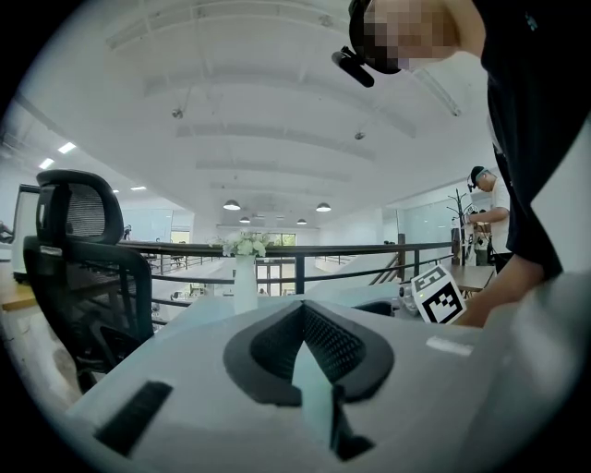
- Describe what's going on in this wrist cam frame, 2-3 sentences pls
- A fisheye view over a pale tabletop in a bright, white-ceilinged indoor space, with dark ridged gripper fingers in the foreground. A person in dark clothing and a headset leans in at the right near a black-and-white marker, and another person stands further back. There's a black mesh office chair on the left and a white vase of pale flowers in front of a railing.
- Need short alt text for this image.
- Fisheye view from a gripper over a table in a bright office, with a mesh chair, a flower vase and two people.
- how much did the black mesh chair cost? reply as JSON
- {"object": "black mesh chair", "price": null, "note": "can't tell the price from a photo"}
- How much distance separates the camera from point x=331, y=117?
- Estimated at 2.49 m.
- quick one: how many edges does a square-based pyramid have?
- A square-based pyramid has 8 edges.
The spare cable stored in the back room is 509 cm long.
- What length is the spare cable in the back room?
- The spare cable is 509 cm long.
- Is it the case that the vase at x=245, y=283 is closer to the camera than point x=346, y=158? (yes/no)
- Yes
